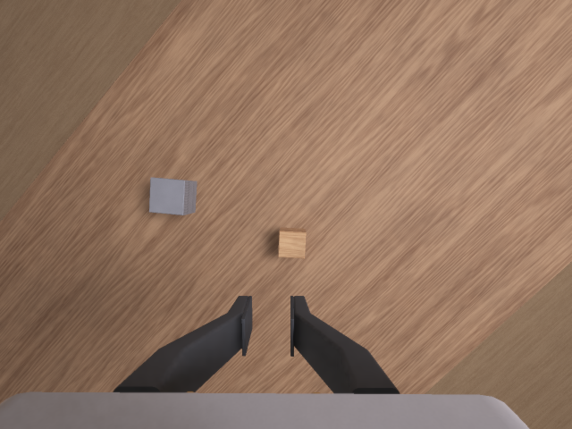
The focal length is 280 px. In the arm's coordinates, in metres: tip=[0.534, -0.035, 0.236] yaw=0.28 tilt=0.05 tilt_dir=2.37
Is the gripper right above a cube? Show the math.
Cube: pixel (291, 242)
Where the gripper would land: (285, 240)
Gap right in the picture ≈ 0.007 m
Gap up in the picture ≈ -0.003 m
Picture right, in the arm's axes = (cos(yaw), sin(yaw)) = (cos(0.28), sin(0.28)) = (0.961, 0.276)
Picture up, in the arm's axes = (-sin(yaw), cos(yaw)) = (-0.276, 0.961)
Move = gap right × picture right + gap up × picture up = 0.007 × (0.961, 0.276) + (-0.003) × (-0.276, 0.961) = (0.008, -0.001) m
New position = tip + move = (0.534, -0.035) + (0.008, -0.001) = (0.542, -0.036) m
Distance to move = √(0.008² + (-0.001)²) = 0.008 m
Lined up (within 0.02 m)? 0.008 < 0.02, so yes
